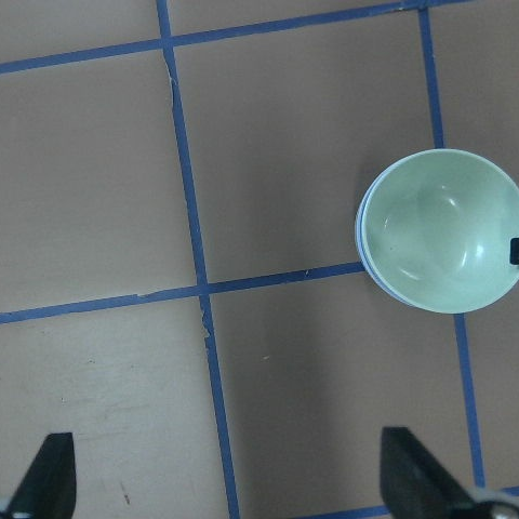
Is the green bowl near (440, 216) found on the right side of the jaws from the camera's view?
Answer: Yes
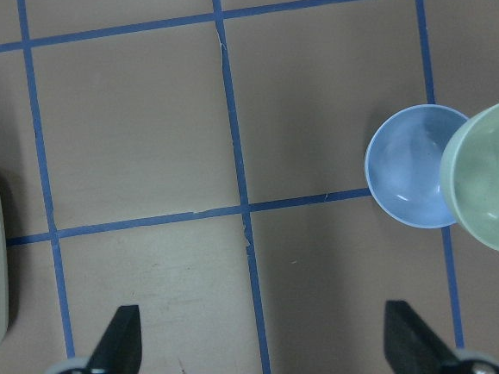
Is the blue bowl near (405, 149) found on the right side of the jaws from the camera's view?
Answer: Yes
